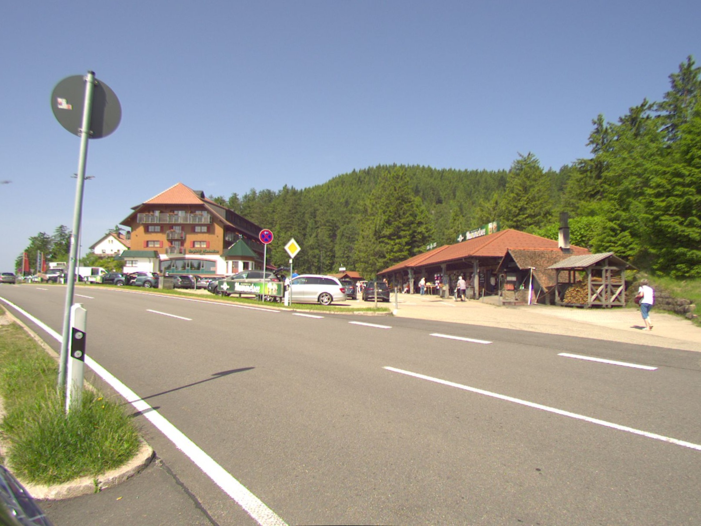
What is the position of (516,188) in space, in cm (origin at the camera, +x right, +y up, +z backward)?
(2629, 1148, -6908)

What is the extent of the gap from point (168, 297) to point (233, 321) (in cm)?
1318

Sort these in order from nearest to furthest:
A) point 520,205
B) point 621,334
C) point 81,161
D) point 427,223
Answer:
point 81,161 → point 621,334 → point 520,205 → point 427,223

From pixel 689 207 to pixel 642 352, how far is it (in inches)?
635

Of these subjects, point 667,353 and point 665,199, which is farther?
point 665,199

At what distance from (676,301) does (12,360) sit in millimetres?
24017

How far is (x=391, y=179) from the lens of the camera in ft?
248

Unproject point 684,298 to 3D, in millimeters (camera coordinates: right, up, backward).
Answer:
(14758, -1505, -19397)

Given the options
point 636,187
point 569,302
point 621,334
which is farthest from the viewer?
point 636,187

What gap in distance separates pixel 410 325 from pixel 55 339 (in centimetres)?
875

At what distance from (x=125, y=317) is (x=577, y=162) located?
2562 inches

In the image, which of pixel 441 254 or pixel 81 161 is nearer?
pixel 81 161

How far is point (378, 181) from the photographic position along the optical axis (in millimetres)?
78057

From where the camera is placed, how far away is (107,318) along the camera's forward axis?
43.7ft

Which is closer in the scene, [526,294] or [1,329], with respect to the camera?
[1,329]

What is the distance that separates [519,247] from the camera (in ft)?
112

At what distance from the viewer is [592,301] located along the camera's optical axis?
22.8 m

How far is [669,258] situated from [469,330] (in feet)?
52.7

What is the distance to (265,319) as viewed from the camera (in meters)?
13.6

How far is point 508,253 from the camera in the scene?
1186 inches

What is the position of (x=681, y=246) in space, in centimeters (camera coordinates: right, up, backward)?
(1603, 77, -2119)

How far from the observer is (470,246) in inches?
1590

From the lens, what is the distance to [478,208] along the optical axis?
7744 centimetres
